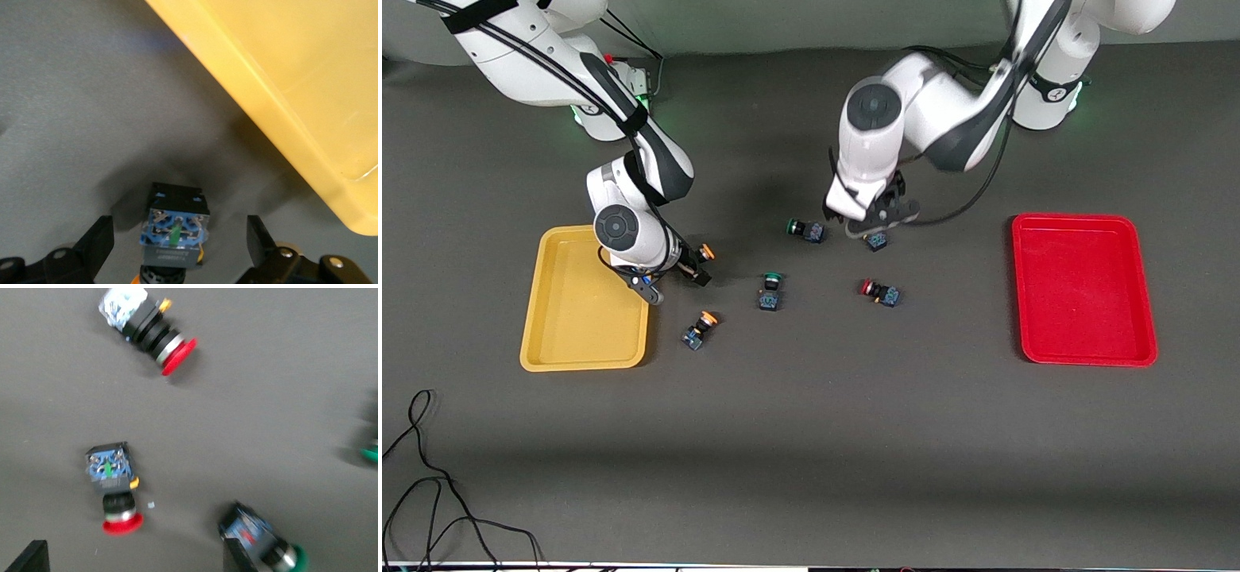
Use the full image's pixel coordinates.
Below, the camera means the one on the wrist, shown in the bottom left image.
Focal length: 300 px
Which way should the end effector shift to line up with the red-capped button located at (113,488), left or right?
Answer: left
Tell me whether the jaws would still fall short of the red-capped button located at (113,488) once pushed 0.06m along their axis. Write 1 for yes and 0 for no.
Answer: 1
